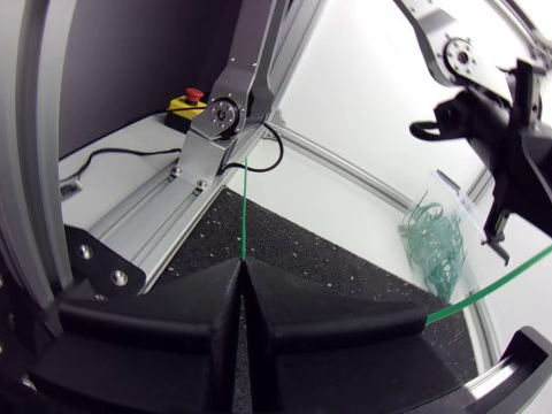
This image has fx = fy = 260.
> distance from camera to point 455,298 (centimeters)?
45.5
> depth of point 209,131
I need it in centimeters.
30.7
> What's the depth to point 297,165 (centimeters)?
63.6
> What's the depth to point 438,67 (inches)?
7.8
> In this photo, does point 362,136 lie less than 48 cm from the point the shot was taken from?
nope
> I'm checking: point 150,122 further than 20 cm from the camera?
yep
